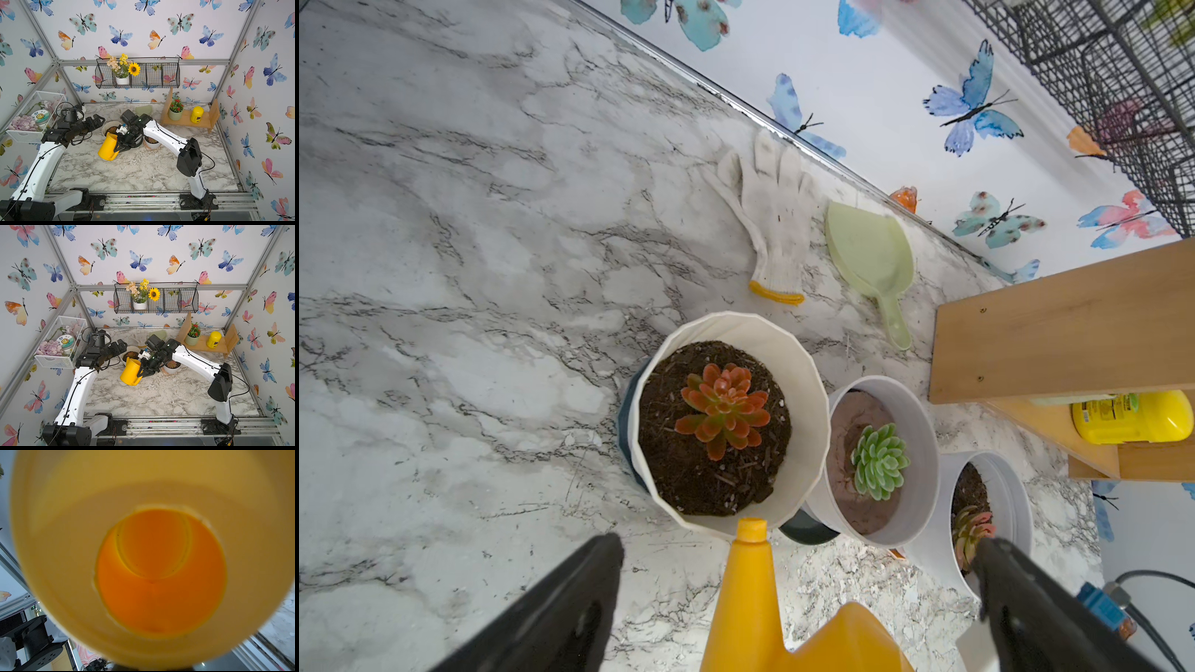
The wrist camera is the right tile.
For alignment with the red-orange succulent located at 724,407, what lateral step should the arm take? A rough figure will do.
Answer:
50 mm left
With 900 mm more along my pointing direction, would I still be short of the work glove located at 774,214? Yes or no?
Answer:
no
How far apart are the jaw tips and the cream pot located at 807,407? A rough figure will do.
Answer:
207 mm
Distance and direction, both horizontal and vertical, from the gripper's aim to the work glove located at 774,214? A rough figure will do.
Answer:
28 mm left / 12 mm up
